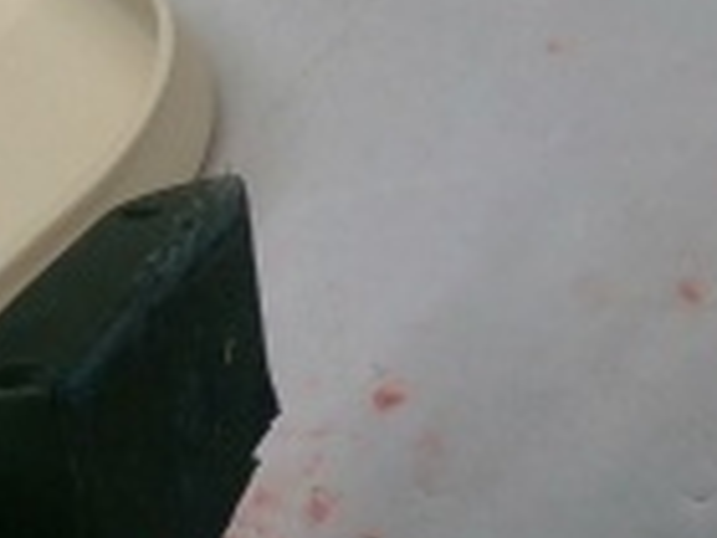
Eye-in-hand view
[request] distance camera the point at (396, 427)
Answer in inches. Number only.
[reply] 6.3
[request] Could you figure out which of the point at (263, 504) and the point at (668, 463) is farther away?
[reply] point at (263, 504)
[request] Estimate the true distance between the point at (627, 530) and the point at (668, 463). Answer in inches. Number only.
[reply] 0.4
